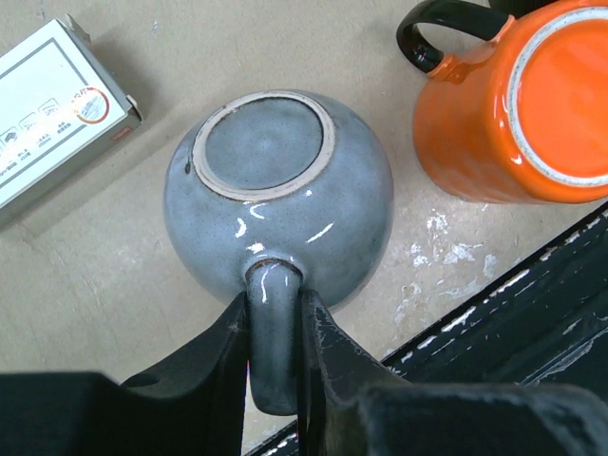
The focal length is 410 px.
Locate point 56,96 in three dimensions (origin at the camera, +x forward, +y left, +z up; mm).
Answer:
(194, 119, 63)

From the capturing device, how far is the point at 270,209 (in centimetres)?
13.7

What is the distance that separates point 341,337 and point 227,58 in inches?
7.34

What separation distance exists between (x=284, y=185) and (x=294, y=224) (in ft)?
0.045

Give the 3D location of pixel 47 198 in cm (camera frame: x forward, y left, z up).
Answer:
(23.2, 14.7, 1.7)

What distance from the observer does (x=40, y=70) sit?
0.193 meters

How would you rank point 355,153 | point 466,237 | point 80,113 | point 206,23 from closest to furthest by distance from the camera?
point 355,153 < point 80,113 < point 206,23 < point 466,237

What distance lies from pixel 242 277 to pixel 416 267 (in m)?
0.141

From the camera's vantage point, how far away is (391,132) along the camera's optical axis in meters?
0.241

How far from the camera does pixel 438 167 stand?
0.736ft

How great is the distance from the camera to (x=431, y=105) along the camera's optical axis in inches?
8.40

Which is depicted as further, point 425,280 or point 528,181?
point 425,280

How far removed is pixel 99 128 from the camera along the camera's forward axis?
0.198 m

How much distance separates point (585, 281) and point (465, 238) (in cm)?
8.2

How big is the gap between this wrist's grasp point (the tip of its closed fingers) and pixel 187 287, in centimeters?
11.3

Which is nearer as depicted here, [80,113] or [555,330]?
[80,113]

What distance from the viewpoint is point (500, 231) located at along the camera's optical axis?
0.250 metres

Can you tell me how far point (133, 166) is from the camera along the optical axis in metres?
0.234

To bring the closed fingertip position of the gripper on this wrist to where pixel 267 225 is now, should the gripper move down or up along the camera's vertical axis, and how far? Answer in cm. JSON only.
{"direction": "up", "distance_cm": 2.7}

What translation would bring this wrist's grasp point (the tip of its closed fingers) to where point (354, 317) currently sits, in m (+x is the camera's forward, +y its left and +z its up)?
(0.102, -0.039, -0.029)

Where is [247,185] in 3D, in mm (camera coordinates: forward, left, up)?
(139, 19, 14)

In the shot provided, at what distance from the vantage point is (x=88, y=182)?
233 millimetres

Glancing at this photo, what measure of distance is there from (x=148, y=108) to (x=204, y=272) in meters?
0.130

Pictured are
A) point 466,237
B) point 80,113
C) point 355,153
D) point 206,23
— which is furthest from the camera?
point 466,237

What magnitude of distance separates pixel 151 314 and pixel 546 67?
0.768 ft

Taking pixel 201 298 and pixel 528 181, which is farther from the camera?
pixel 201 298

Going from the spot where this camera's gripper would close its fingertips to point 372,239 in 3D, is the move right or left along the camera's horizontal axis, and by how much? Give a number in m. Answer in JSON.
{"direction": "right", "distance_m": 0.033}
